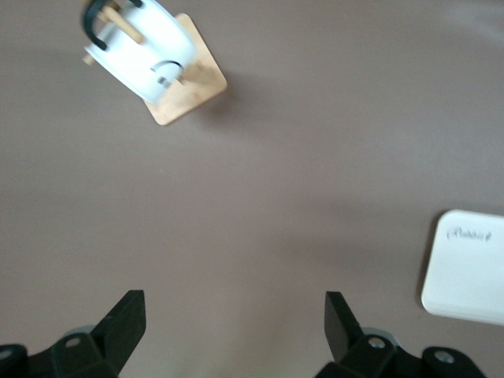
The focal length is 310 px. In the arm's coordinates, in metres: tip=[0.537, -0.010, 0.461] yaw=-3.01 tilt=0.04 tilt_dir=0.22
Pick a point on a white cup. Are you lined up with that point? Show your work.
White cup: at (146, 66)
Going straight down, the gripper lands at: (258, 201)
Gap right in the image ≈ -0.111 m
Gap up in the image ≈ 0.186 m
Image right, in the arm's axes = (cos(yaw), sin(yaw)) = (cos(-3.01), sin(-3.01)) = (-0.991, -0.131)
Image up, in the arm's axes = (-sin(yaw), cos(yaw)) = (0.131, -0.991)
Move = gap right × image right + gap up × image up = -0.111 × (-0.991, -0.131) + 0.186 × (0.131, -0.991) = (0.134, -0.170) m
Target = tip + move = (0.537, -0.010) + (0.134, -0.170) = (0.671, -0.180) m
Length of the move = √(0.134² + (-0.170)²) = 0.216 m
Lined up (within 0.02 m)? 0.216 ≥ 0.02, so no
